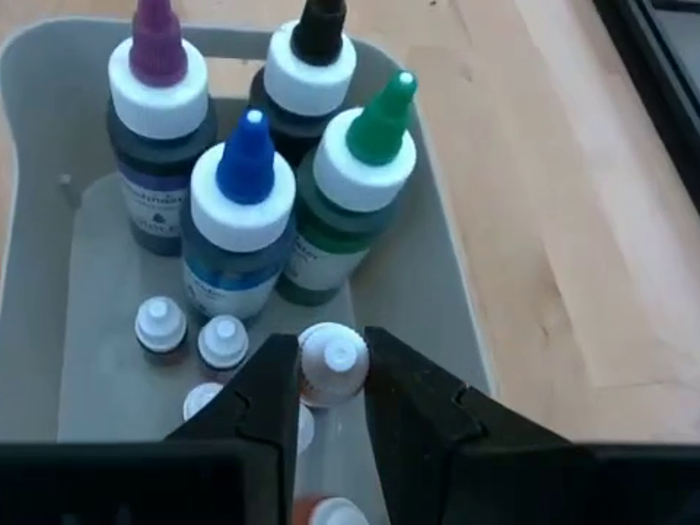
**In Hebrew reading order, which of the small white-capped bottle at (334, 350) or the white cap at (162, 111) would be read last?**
the white cap

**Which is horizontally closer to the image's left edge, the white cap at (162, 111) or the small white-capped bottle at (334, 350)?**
the white cap

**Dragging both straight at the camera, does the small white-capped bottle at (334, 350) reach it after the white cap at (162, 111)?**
no

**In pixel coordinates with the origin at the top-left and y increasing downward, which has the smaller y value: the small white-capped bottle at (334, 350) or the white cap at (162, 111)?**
the white cap

